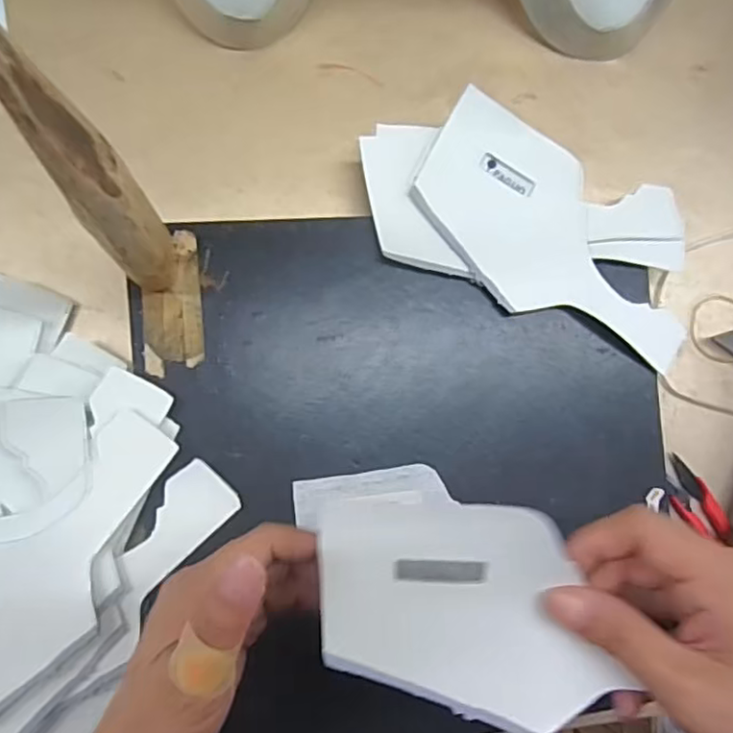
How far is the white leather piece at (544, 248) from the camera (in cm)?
36.4
